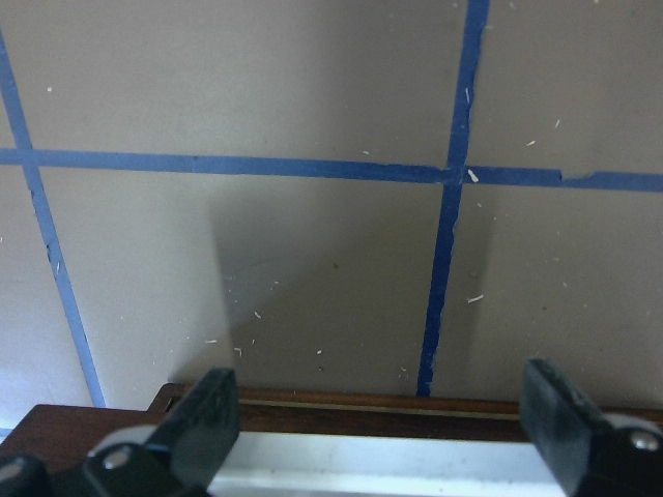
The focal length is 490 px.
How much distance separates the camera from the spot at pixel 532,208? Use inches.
approx. 10.3 in
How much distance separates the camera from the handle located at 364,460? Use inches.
approx. 6.1 in
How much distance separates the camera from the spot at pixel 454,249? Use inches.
approx. 10.9 in
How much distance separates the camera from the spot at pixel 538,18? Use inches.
approx. 8.6 in
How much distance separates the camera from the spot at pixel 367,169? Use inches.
approx. 10.2 in
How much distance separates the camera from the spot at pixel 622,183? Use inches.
approx. 9.8 in
